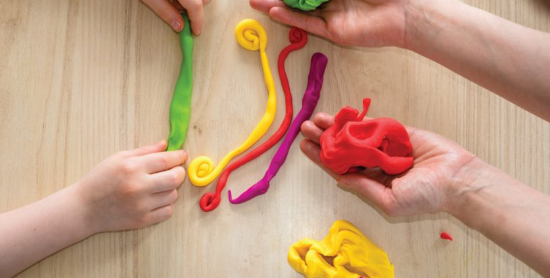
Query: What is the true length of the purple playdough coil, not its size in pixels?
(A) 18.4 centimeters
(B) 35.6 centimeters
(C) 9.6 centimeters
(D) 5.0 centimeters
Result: A
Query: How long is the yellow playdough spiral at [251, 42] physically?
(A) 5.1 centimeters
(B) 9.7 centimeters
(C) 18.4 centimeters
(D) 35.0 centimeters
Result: C
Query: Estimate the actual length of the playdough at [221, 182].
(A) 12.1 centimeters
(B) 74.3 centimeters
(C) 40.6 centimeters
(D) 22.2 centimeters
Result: D
